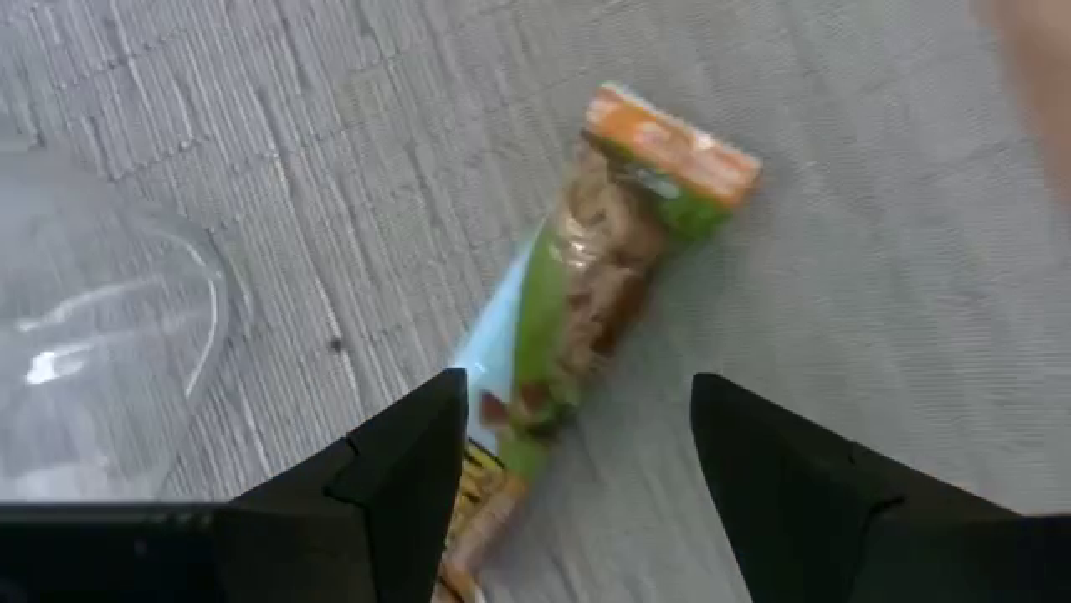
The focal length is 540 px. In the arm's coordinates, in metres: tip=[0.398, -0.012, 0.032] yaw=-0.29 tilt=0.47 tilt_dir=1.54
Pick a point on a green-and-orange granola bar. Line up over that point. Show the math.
Green-and-orange granola bar: pixel (606, 285)
Spot straight below the gripper: (592, 396)
Gap right in the image ≈ 0.003 m
Gap up in the image ≈ 0.024 m
Image right, in the arm's axes = (cos(yaw), sin(yaw)) = (cos(-0.29), sin(-0.29)) = (0.958, -0.286)
Image up, in the arm's axes = (-sin(yaw), cos(yaw)) = (0.286, 0.958)
Move = gap right * image right + gap up * image up = 0.003 * (0.958, -0.286) + 0.024 * (0.286, 0.958) = (0.010, 0.022) m
Target = tip + move = (0.398, -0.012) + (0.010, 0.022) = (0.408, 0.010) m
Distance to move = sqrt(0.010^2 + 0.022^2) = 0.024 m
Already lined up (within 0.02 m)? 0.024 >= 0.02, so no
